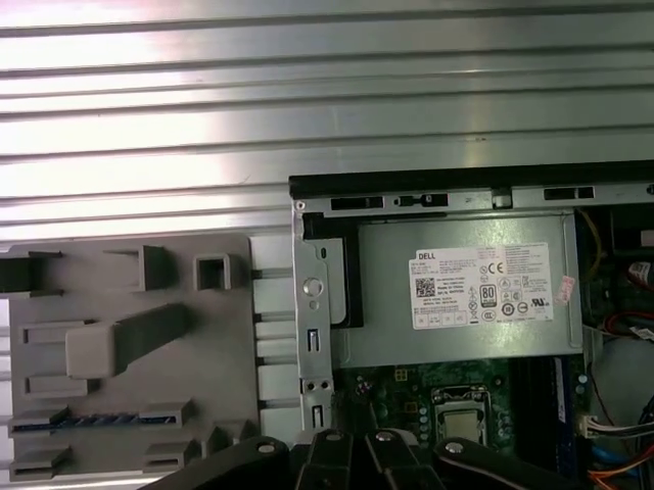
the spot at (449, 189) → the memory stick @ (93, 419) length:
13.8 inches.
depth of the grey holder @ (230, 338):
14.4 inches.
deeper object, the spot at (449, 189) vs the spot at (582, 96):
The spot at (582, 96).
